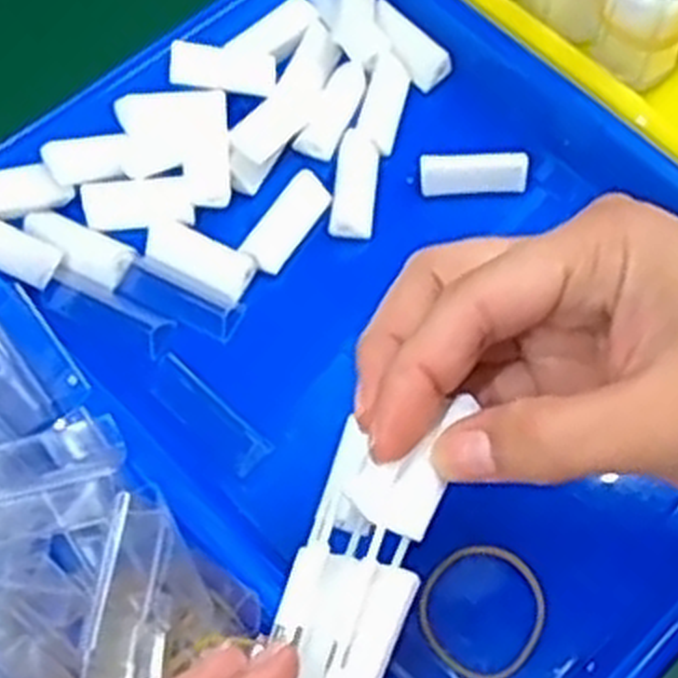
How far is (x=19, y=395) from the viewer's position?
0.396 m

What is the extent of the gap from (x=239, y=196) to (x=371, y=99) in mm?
76

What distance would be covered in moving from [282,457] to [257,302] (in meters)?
0.069

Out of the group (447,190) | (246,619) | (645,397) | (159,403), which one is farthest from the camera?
(447,190)

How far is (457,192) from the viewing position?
46.0 centimetres

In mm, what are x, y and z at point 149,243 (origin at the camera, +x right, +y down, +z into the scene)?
(-80, -40, 447)

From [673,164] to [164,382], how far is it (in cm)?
23.0

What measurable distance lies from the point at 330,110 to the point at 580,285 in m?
0.209

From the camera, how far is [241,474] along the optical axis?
1.327 ft

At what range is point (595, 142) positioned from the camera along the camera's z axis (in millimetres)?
454

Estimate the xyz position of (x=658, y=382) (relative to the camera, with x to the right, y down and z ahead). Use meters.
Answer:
(0.086, 0.012, 0.277)

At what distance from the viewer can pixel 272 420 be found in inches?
16.43

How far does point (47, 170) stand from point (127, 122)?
40 millimetres

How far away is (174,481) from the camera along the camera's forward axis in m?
0.380

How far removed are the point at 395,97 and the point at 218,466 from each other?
7.56 inches

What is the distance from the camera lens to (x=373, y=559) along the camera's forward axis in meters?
0.300

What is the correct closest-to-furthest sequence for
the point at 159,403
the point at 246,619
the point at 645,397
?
1. the point at 645,397
2. the point at 246,619
3. the point at 159,403

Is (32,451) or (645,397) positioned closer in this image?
(645,397)

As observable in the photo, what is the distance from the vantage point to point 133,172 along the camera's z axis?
454 millimetres

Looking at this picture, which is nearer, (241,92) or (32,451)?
(32,451)

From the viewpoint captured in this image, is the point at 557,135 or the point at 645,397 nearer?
the point at 645,397

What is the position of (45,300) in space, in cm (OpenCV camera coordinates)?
(-12.0, -1.5, 43.7)

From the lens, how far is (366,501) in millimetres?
299
